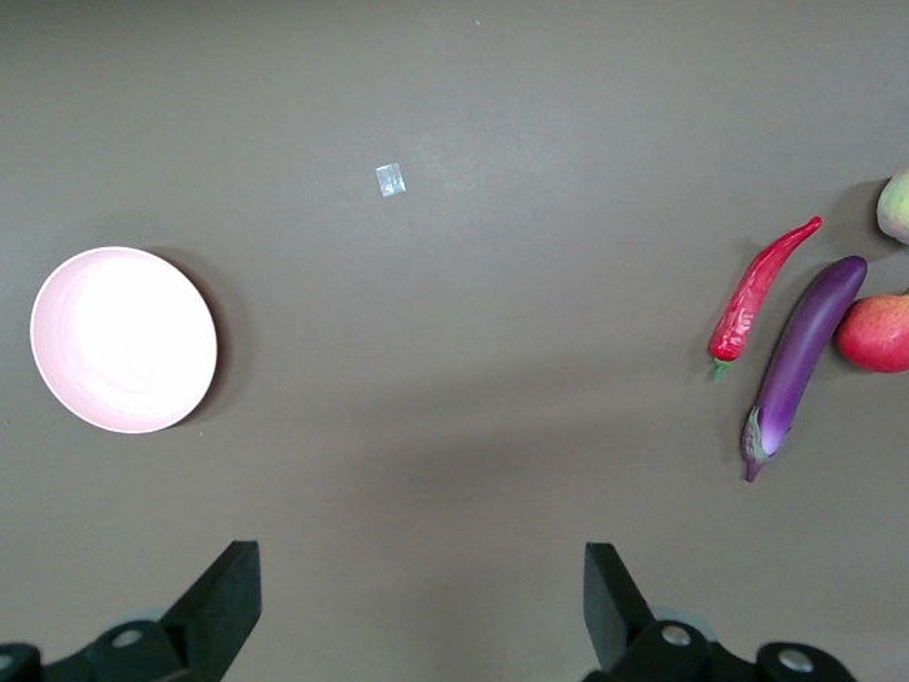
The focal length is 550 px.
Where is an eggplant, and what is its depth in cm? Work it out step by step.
Pixel: (828, 297)
Edges: (745, 460), (847, 257)
Span in the image = √((847 - 745)² + (460 - 257)²) = 227 px
Real span ≈ 22.5 cm
Distance = focal length × real span / span in the image = 550 × 22.5 / 227 = 54.5 cm
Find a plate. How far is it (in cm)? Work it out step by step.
Pixel: (124, 341)
Edges: (31, 340), (216, 340)
Span in the image = 216 - 31 = 185 px
Real span ≈ 19.1 cm
Distance = focal length × real span / span in the image = 550 × 19.1 / 185 = 56.8 cm
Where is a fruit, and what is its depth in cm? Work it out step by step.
Pixel: (872, 334)
Edges: (872, 296), (872, 371)
Span in the image = 371 - 296 = 75 px
Real span ≈ 7.6 cm
Distance = focal length × real span / span in the image = 550 × 7.6 / 75 = 55.7 cm
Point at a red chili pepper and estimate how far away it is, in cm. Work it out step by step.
Pixel: (730, 337)
Edges: (714, 359), (795, 229)
Span in the image = √((795 - 714)² + (359 - 229)²) = 153 px
Real span ≈ 14.6 cm
Distance = focal length × real span / span in the image = 550 × 14.6 / 153 = 52.5 cm
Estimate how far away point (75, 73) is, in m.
0.54
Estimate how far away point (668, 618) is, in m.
0.63
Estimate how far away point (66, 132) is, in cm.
55.4
